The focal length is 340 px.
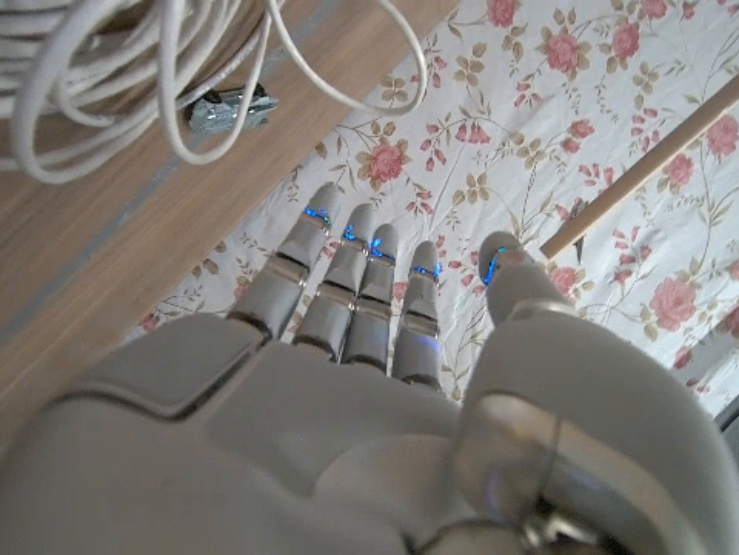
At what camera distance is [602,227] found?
1.906ft

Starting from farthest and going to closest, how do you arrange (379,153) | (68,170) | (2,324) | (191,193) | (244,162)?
(379,153), (244,162), (191,193), (2,324), (68,170)

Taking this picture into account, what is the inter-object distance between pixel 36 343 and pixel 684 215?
35.97 inches

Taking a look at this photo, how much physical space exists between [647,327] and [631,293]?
0.064 metres

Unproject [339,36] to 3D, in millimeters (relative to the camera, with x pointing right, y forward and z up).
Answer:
(-27, 334, 211)

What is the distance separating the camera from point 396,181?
569mm

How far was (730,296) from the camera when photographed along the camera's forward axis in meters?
0.580

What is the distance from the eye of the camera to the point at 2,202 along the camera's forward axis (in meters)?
0.192

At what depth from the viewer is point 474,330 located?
1.955 feet

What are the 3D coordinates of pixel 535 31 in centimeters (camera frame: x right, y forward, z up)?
(26.8, 55.3, 36.5)

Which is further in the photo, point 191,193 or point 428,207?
point 428,207

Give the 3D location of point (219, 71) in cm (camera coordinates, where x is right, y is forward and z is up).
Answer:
(-10.0, 23.9, 12.7)

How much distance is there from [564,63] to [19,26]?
66.2 cm

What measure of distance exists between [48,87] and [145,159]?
15.6cm

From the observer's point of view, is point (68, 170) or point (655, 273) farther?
point (655, 273)

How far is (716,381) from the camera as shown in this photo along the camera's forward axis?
0.600 m

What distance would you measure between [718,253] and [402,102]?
1.977ft

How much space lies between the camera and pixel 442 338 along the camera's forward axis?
0.597m

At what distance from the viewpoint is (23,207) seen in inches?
8.07

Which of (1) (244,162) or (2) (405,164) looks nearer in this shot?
(1) (244,162)

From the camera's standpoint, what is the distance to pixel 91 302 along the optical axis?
0.364m

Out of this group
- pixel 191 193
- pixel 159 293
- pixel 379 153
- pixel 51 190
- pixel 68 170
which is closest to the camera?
pixel 68 170

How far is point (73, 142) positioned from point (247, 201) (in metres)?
0.300
